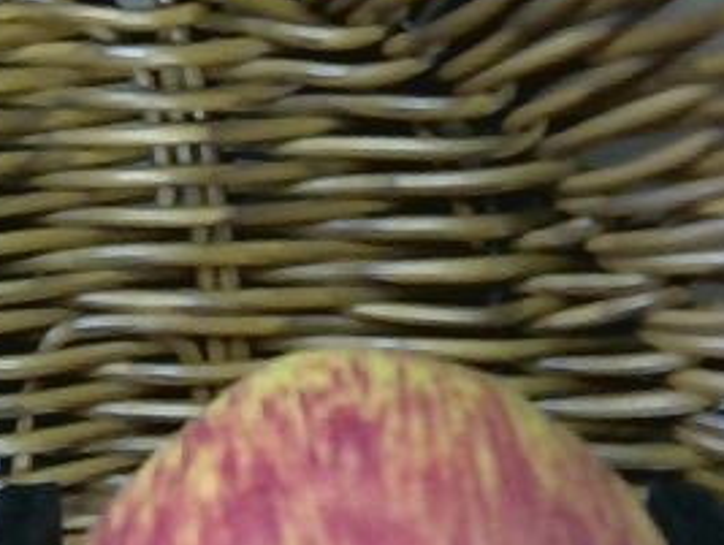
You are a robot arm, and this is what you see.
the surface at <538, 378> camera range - 0.204 m.
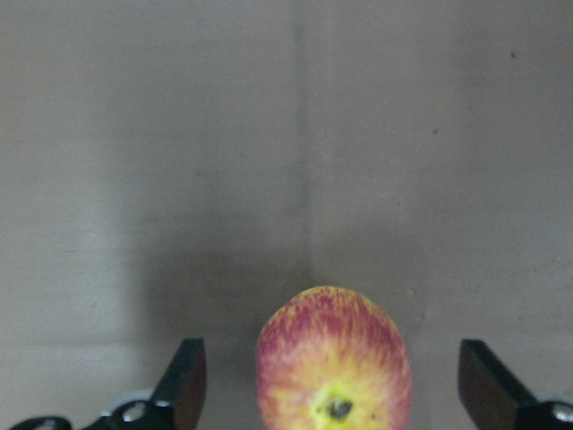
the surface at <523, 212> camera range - 0.193 m.
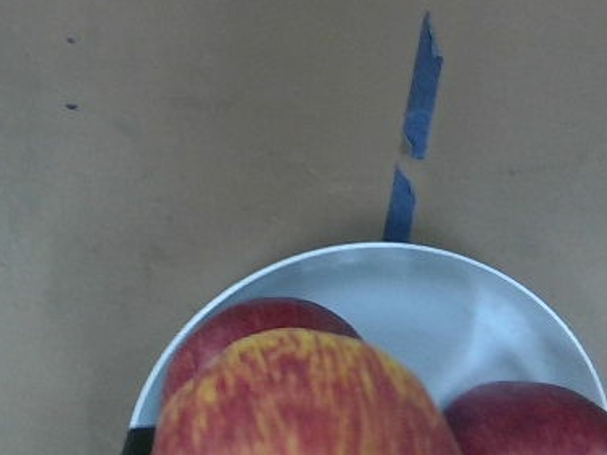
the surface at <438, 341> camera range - 0.292 m.
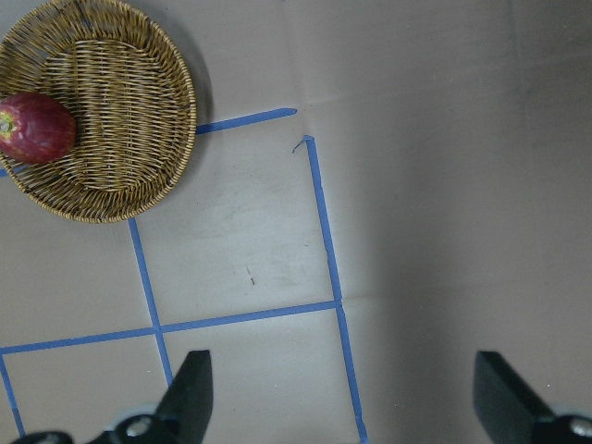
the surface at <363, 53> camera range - 0.473 m.
